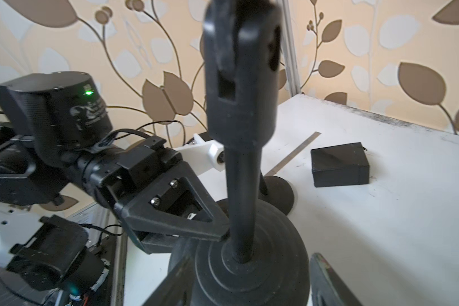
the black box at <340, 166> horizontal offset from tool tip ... 173 mm right.
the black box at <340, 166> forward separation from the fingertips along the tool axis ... 256 mm.
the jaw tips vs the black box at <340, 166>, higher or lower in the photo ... Lower.
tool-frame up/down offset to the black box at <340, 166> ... 85 mm down.
